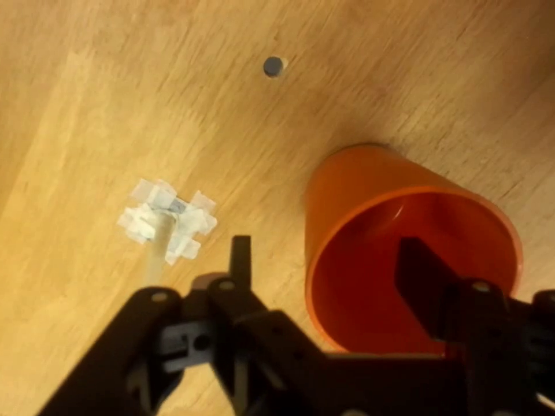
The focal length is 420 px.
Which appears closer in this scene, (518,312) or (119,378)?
(119,378)

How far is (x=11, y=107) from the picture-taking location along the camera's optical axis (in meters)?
0.200

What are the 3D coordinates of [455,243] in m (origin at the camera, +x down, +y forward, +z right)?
(0.016, 0.197, 0.080)

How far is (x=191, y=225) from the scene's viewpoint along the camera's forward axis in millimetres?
234

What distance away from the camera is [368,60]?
0.661 ft

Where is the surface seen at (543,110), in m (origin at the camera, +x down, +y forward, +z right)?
(-0.048, 0.218, 0.129)

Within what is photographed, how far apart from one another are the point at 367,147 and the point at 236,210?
7.6 centimetres

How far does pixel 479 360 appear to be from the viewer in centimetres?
8.9

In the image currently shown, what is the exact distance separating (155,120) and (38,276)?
0.403 ft

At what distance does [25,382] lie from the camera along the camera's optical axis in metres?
0.279

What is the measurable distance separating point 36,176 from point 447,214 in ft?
0.681

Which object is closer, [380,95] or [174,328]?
[174,328]

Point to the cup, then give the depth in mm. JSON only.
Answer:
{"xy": [351, 185], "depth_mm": 170}

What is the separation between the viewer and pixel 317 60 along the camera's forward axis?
200 millimetres

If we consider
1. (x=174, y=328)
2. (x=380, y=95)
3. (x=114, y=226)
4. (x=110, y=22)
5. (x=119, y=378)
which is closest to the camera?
(x=119, y=378)

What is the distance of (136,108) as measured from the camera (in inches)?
8.04

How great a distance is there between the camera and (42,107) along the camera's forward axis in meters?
0.201

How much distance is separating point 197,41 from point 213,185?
0.072 meters
